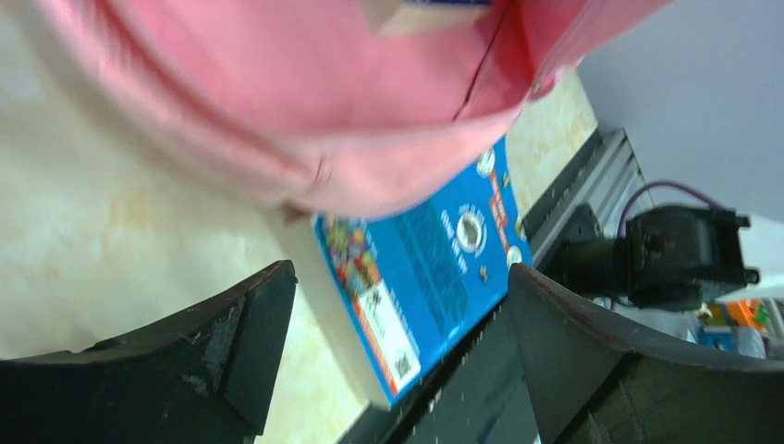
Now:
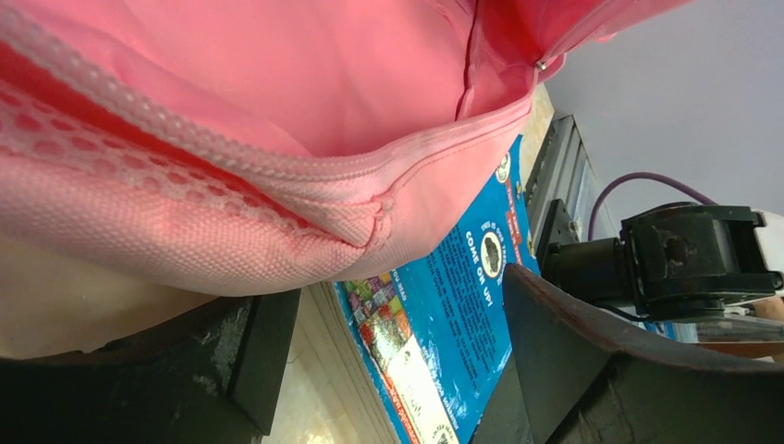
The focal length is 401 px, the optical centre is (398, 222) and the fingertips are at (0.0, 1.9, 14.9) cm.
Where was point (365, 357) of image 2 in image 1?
[339, 288]
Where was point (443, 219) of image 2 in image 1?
[402, 187]
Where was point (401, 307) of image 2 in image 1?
[372, 259]
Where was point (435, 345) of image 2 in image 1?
[402, 291]
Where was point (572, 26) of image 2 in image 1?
[546, 57]
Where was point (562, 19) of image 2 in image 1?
[543, 51]
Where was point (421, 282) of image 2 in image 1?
[392, 244]
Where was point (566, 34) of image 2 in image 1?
[542, 63]
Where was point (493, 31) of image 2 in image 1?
[506, 59]
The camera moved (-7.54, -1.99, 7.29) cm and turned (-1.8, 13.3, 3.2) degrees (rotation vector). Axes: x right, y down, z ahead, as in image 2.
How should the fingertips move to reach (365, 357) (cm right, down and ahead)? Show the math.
Same point in image 1: (339, 288)
Lens distortion: small
Without the rotation = (339, 288) rotated by (1.8, -13.3, -3.2) degrees = (243, 285)
Shift in x = 243 − 365 = -122 px
Pixels from centre = 243 − 398 = -155 px
Depth = (focal length × move right − pixels from centre × move ahead) ÷ shift = (401 × (-7.54) − (-155) × 7.29) ÷ (-122) = (-3023.54 − (-1129.95)) ÷ (-122) = -1893.59 ÷ (-122) = 15.5 cm
Right of the camera = (x − centre x) × depth ÷ focal length = (365 − 398) × 15.5 ÷ 401 = -1.3 cm
Down from the camera = (y − centre y) × depth ÷ focal length = (357 − 222) × 15.5 ÷ 401 = 5.2 cm
Offset = (right, down, depth) − fingertips = (-1.3, 5.2, 15.5) − (0.0, 1.9, 14.9) = (-1.3, 3.3, 0.6) cm
Between the fingers? no
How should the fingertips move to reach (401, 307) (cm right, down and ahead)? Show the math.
Same point in image 1: (372, 259)
Lens distortion: small
Without the rotation = (372, 259) rotated by (1.8, -13.3, -3.2) degrees = (277, 252)
Shift in x = 277 − 401 = -124 px
Pixels from centre = 277 − 398 = -121 px
Depth = (focal length × move right − pixels from centre × move ahead) ÷ shift = (401 × (-7.54) − (-121) × 7.29) ÷ (-124) = (-3023.54 − (-882.09)) ÷ (-124) = -2141.45 ÷ (-124) = 17.3 cm
Right of the camera = (x − centre x) × depth ÷ focal length = (401 − 398) × 17.3 ÷ 401 = 0.1 cm
Down from the camera = (y − centre y) × depth ÷ focal length = (307 − 222) × 17.3 ÷ 401 = 3.7 cm
Offset = (right, down, depth) − fingertips = (0.1, 3.7, 17.3) − (0.0, 1.9, 14.9) = (0.1, 1.8, 2.4) cm
Between the fingers? no
